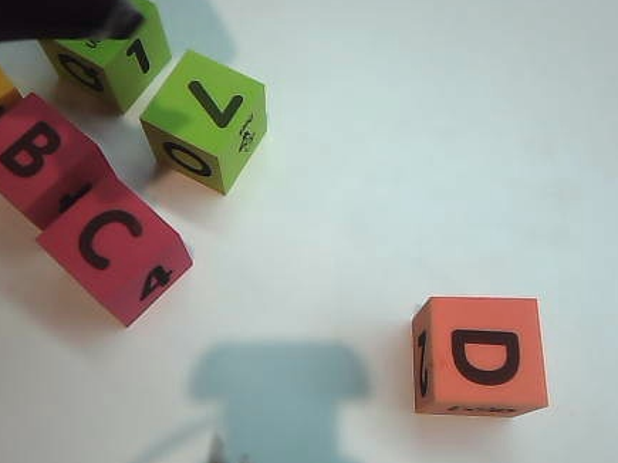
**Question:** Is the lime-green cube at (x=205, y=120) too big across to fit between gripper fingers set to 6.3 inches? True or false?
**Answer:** false

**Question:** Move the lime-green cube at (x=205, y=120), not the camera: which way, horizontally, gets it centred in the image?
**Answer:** right

